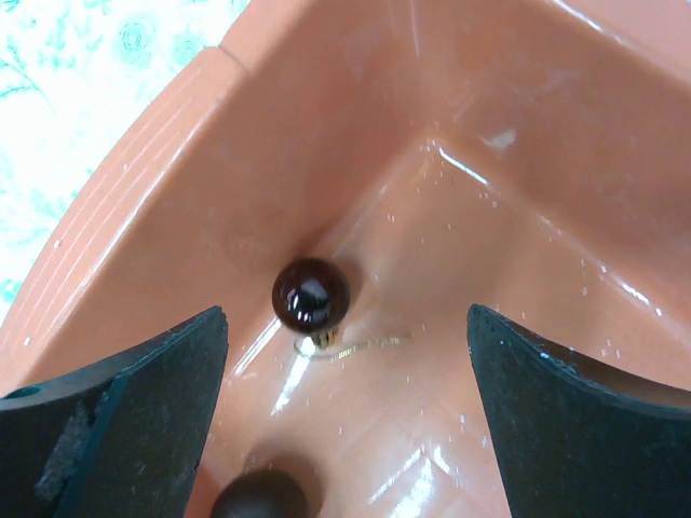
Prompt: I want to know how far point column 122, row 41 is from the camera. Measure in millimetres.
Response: approximately 268 mm

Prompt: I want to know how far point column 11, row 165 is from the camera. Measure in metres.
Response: approximately 0.293 m

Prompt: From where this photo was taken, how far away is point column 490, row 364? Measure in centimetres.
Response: approximately 12.6 cm

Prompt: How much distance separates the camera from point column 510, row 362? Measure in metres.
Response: approximately 0.110 m

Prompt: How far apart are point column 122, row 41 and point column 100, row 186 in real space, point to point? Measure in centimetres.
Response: approximately 19.4 cm

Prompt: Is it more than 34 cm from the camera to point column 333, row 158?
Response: nope

